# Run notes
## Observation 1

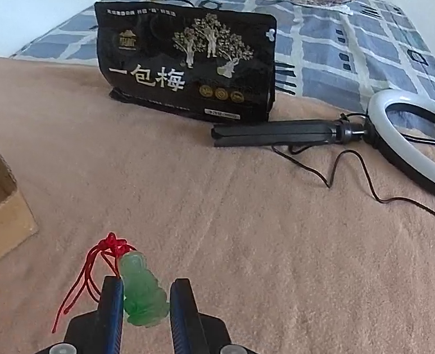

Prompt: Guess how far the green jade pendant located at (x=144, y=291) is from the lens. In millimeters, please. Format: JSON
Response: {"result_mm": 119}

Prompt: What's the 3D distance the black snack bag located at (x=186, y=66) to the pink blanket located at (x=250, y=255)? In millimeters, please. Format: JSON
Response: {"result_mm": 239}

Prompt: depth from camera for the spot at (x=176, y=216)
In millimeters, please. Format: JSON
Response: {"result_mm": 341}

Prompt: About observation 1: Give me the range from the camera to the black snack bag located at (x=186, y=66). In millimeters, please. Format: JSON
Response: {"result_mm": 413}

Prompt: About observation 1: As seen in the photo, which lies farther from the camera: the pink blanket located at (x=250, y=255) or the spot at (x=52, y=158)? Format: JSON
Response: {"result": "spot at (x=52, y=158)"}

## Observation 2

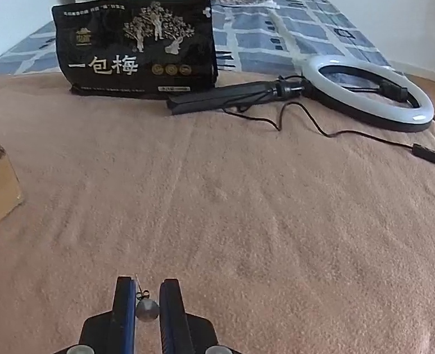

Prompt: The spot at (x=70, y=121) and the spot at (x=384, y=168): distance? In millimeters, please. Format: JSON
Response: {"result_mm": 426}

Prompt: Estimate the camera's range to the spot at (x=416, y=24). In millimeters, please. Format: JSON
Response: {"result_mm": 1417}

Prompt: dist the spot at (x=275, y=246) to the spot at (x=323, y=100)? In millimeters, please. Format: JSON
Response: {"result_mm": 297}

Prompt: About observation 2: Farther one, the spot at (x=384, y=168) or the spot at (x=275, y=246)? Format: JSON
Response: {"result": "spot at (x=384, y=168)"}

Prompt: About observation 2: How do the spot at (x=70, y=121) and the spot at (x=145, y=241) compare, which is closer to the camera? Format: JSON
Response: {"result": "spot at (x=145, y=241)"}

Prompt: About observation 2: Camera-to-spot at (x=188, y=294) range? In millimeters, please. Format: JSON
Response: {"result_mm": 262}

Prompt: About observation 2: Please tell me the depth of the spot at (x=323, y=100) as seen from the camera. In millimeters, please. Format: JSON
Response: {"result_mm": 512}

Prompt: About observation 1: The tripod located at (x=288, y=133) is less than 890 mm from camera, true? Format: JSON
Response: {"result": true}

